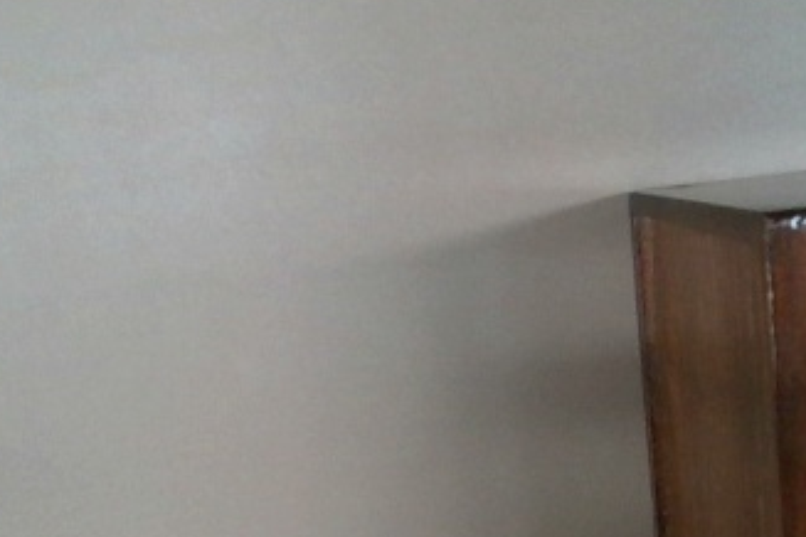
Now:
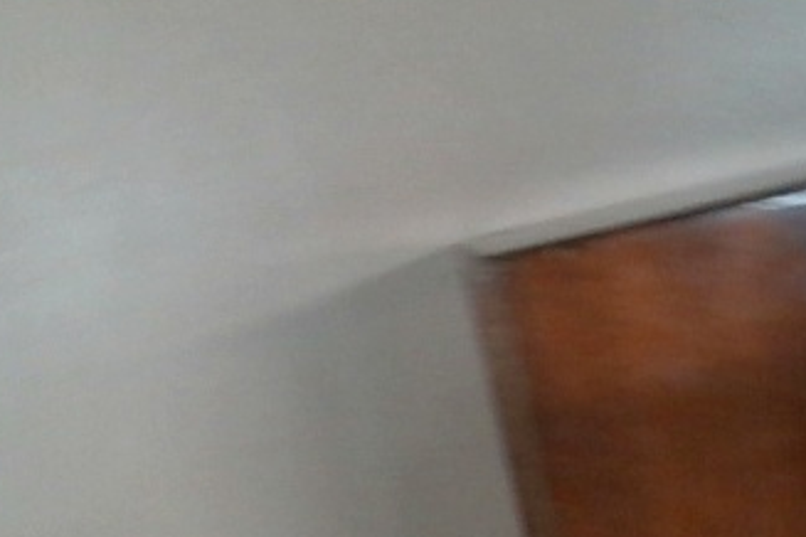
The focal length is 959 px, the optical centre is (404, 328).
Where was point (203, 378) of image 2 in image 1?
[339, 303]
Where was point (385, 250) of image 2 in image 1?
[552, 189]
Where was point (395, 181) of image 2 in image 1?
[573, 115]
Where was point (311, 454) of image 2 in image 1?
[443, 396]
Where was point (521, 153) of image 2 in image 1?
[712, 102]
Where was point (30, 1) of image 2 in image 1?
out of view
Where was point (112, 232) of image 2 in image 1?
[260, 136]
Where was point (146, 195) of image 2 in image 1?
[302, 100]
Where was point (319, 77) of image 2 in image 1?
out of view
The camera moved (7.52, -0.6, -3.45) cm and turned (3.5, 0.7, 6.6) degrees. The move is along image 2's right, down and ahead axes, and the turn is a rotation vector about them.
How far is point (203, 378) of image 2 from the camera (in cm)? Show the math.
In image 1: (339, 303)
Lens distortion: small
With the camera's turn undone = (339, 303) rotated by (-3.5, -0.7, -6.6) degrees = (328, 370)
Parallax in x = 328 − 203 = 125 px
Pixels from centre = 328 − 404 = -76 px
Depth = (focal length × move right − pixels from centre × move ahead) / parallax = (959 × 7.52 − (-76) × (-3.45)) / 125 = (7211.68 − 262.2) / 125 = 6949.48 / 125 = 55.6 cm
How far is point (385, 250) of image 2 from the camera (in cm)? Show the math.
In image 1: (552, 189)
Lens distortion: small
With the camera's turn undone = (552, 189) rotated by (-3.5, -0.7, -6.6) degrees = (526, 233)
Parallax in x = 526 − 385 = 141 px
Pixels from centre = 526 − 404 = 122 px
Depth = (focal length × move right − pixels from centre × move ahead) / parallax = (959 × 7.52 − 122 × (-3.45)) / 141 = (7211.68 − (-420.9)) / 141 = 7632.58 / 141 = 54.1 cm
